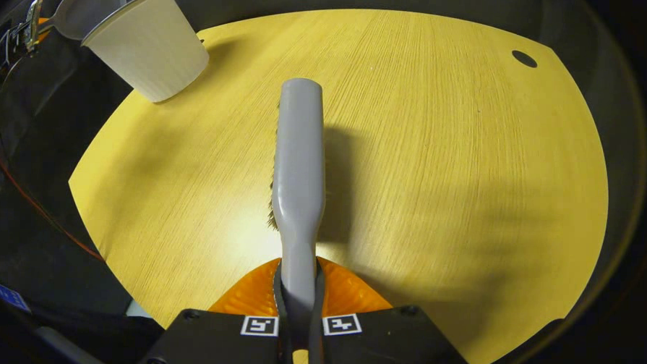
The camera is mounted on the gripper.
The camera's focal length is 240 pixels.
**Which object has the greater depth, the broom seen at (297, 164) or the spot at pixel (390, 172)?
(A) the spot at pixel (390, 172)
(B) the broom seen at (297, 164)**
(A)

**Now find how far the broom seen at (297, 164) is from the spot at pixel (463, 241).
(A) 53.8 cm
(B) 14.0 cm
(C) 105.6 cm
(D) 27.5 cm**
(B)

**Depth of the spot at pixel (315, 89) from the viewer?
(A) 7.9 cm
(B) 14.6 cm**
(B)

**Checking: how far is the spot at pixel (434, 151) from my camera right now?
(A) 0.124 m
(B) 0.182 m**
(B)

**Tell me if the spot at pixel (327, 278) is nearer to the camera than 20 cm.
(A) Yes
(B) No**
(A)

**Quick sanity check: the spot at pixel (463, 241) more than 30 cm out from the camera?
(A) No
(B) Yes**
(A)

